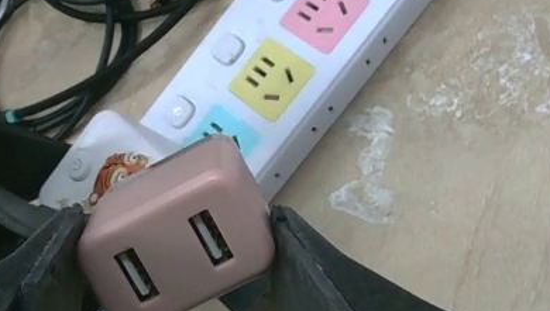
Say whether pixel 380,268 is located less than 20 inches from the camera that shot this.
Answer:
Yes.
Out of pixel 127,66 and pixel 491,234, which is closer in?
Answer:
pixel 491,234
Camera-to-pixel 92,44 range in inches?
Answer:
15.3
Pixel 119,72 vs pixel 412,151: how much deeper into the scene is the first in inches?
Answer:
2.5
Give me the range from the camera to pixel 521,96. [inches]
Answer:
11.6
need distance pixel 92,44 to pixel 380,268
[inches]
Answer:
9.0
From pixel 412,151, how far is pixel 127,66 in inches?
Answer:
7.0
